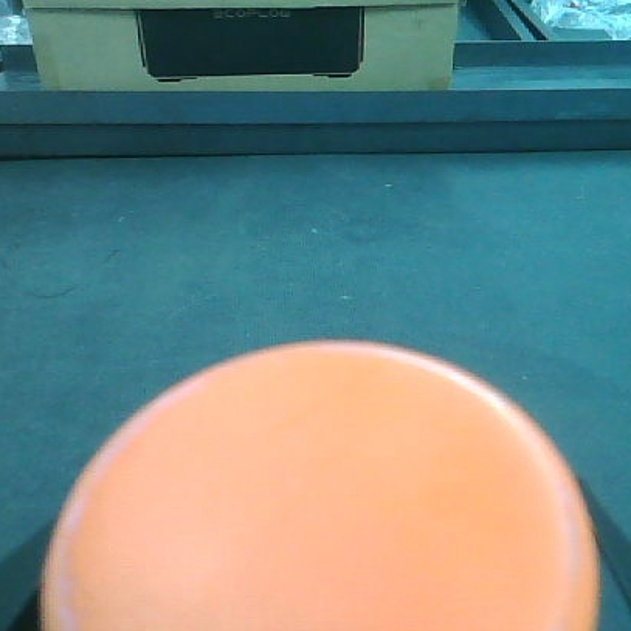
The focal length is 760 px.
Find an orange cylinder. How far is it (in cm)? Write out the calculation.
Position in the image: (332, 531)
Endpoints: (56, 530), (591, 530)
Size in pixels = 591 - 56 = 535 px
True size ≈ 6.3 cm
Distance = focal length × true size / size in pixels = 760 × 6.3 / 535 = 8.9 cm
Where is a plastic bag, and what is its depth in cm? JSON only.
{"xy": [625, 5], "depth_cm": 154.6}
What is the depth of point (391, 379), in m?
0.108
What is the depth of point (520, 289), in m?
0.691
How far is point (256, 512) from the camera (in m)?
0.089
